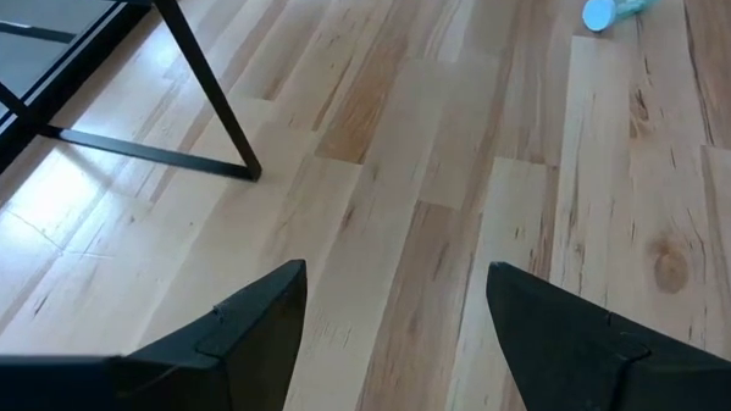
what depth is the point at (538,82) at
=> 30.5 cm.
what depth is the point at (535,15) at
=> 34.7 cm.
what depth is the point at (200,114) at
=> 31.8 cm.
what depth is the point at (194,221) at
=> 26.6 cm.
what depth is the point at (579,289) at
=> 22.0 cm.
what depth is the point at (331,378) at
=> 20.7 cm.
